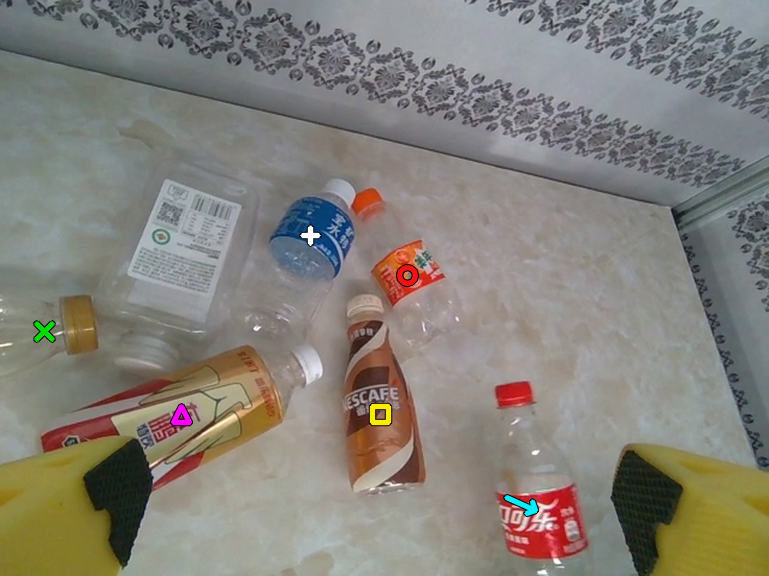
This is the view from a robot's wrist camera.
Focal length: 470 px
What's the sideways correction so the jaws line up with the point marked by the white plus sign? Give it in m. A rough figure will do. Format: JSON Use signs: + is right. {"right_m": -0.06}
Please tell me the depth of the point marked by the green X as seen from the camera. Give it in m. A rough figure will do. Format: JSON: {"value_m": 0.30}
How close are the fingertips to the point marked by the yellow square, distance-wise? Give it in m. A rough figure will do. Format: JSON {"value_m": 0.27}
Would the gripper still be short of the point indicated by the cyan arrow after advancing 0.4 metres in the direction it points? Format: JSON {"value": false}
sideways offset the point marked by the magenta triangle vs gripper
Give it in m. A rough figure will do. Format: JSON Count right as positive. {"right_m": -0.12}
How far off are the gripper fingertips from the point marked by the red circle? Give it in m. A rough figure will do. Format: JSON {"value_m": 0.33}
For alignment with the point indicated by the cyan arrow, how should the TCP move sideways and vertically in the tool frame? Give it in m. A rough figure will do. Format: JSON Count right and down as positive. {"right_m": 0.12, "down_m": 0.23}
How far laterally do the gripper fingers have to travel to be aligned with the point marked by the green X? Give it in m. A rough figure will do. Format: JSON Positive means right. {"right_m": -0.22}
